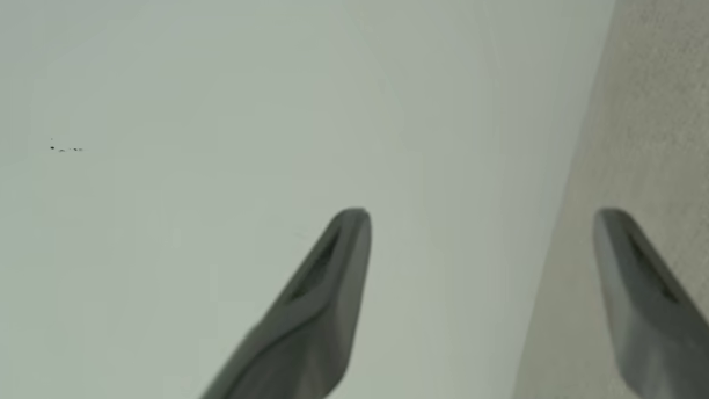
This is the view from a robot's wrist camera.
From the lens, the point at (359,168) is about 0.650 metres away.
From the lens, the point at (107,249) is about 0.755 metres away.
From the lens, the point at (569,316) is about 0.384 metres away.
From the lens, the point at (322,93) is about 0.609 metres away.
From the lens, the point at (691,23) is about 0.230 metres away.
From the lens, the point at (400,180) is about 0.651 metres away.
